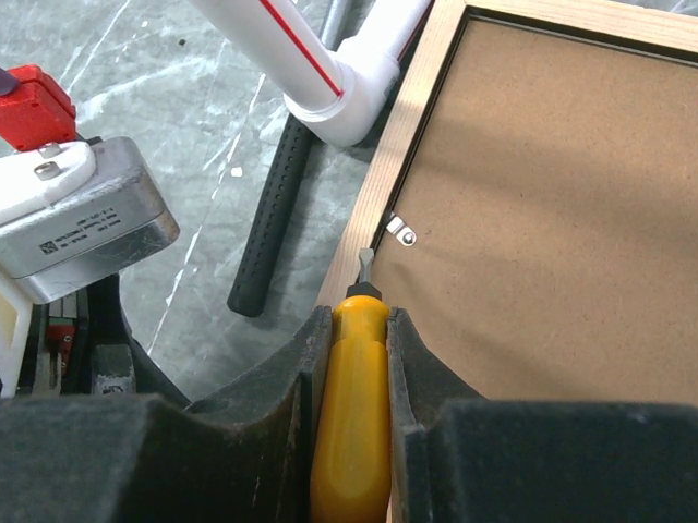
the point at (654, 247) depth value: 7 inches
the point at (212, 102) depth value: 11 inches
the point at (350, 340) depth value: 5 inches
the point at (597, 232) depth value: 8 inches
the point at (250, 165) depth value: 11 inches
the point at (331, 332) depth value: 5 inches
